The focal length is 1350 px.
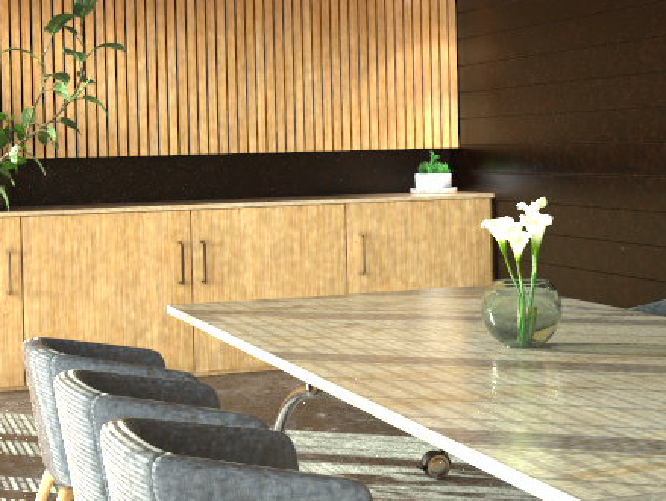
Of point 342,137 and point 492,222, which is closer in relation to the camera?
point 492,222

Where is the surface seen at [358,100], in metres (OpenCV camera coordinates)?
(0.21, -1.22, 10.93)

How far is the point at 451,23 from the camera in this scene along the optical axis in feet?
36.6

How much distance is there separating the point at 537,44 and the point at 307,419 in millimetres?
3414

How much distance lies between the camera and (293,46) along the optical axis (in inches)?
423

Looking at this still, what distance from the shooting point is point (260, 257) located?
1010 centimetres

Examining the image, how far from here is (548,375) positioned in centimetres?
441

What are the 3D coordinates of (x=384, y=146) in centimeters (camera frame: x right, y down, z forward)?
(42, -86, 1104)

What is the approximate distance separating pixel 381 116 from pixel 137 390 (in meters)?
6.48

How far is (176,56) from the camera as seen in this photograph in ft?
34.3

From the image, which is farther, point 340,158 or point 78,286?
point 340,158

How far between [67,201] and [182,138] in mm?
1015

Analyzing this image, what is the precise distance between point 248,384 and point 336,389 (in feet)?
17.6

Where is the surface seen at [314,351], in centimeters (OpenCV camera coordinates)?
(-7, 37, 502)

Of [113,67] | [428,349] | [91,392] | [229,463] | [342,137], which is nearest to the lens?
[229,463]

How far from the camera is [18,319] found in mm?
9528

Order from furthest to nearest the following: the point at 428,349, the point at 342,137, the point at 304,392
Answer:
the point at 342,137
the point at 304,392
the point at 428,349

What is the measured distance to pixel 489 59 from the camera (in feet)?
35.0

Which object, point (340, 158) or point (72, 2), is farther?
point (340, 158)

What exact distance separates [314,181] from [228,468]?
25.3 feet

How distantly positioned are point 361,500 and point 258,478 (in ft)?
0.91

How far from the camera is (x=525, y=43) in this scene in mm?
10075

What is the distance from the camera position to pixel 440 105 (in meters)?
11.2
